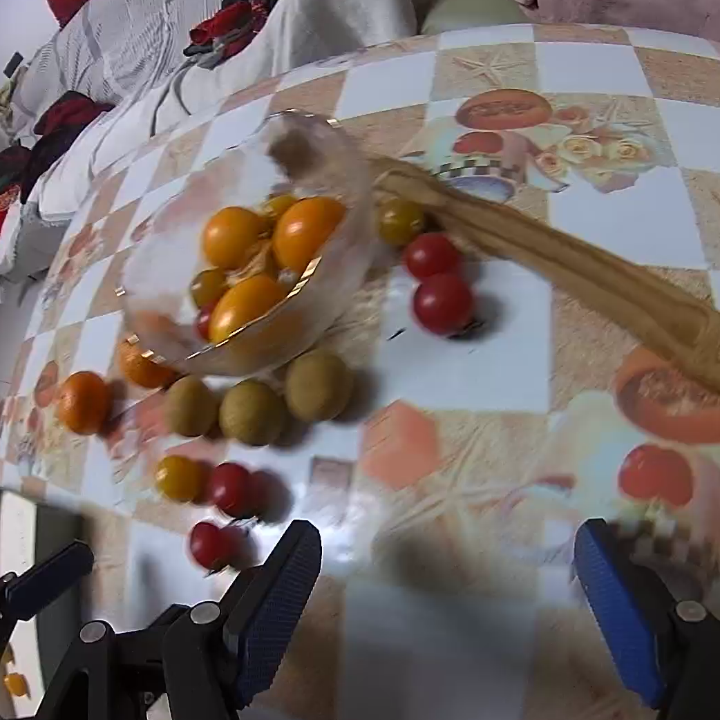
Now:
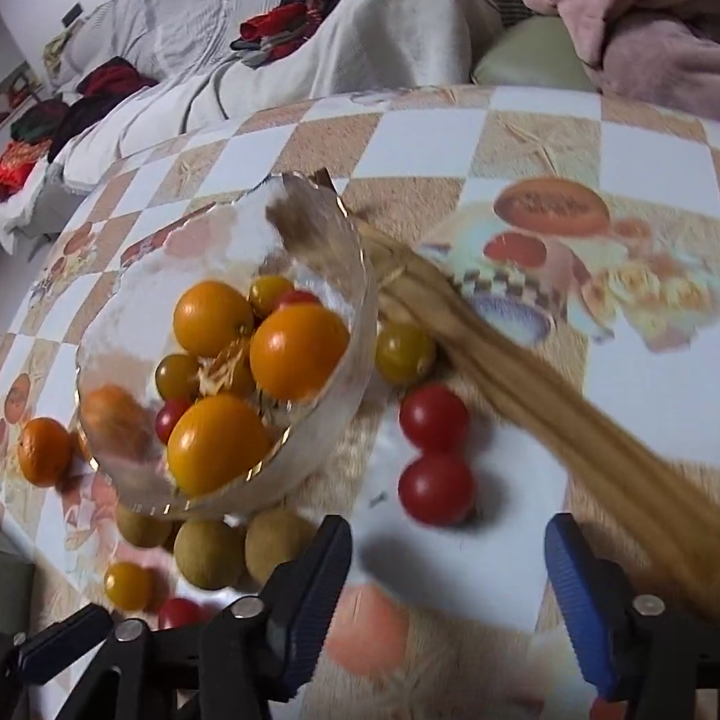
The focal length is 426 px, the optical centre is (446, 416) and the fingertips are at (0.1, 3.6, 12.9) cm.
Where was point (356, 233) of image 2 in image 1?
[350, 144]
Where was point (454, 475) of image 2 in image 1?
[455, 290]
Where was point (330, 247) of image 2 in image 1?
[329, 163]
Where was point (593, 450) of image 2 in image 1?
[569, 261]
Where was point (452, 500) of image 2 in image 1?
[457, 308]
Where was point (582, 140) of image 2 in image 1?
[520, 59]
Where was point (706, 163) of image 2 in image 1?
[631, 58]
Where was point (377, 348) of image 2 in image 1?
[378, 222]
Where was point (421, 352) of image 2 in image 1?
[414, 215]
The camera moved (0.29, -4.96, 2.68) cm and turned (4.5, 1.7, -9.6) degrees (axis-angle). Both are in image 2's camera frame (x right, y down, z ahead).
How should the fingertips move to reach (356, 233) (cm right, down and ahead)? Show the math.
Same point in image 1: (350, 144)
Lens distortion: too large to triangulate
Estimated depth ≈ 12.0 cm
Right of the camera ≈ -2.8 cm
Down from the camera ≈ -5.6 cm
From the fingertips = (right, down, depth) - fingertips = (-2.8, -5.6, 12.0) - (0.1, 3.6, 12.9) = (-2.9, -9.2, -0.9) cm
Between the fingers? no
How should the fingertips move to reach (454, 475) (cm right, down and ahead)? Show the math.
Same point in image 1: (455, 290)
Lens distortion: small
Corrected for the turn = (455, 290) rotated by (-4.5, -1.7, 9.6) degrees = (460, 328)
Parallax in y = 328 - 475 = -147 px
Pixels from centre = 328 - 416 = -88 px
Depth = (focal length · move down - pixels from centre · move ahead) / parallax = (426 · (-4.96) - (-88) · 2.68) / (-147) = (-2112.96 - (-235.84)) / (-147) = -1877.12 / (-147) = 12.8 cm
Right of the camera = (x - centre x) · depth / focal length = (454 - 446) · 12.8 / 426 = 0.2 cm
Down from the camera = (y - centre y) · depth / focal length = (475 - 416) · 12.8 / 426 = 1.8 cm
From the fingertips = (right, down, depth) - fingertips = (0.2, 1.8, 12.8) - (0.1, 3.6, 12.9) = (0.1, -1.8, -0.1) cm
Between the fingers? no
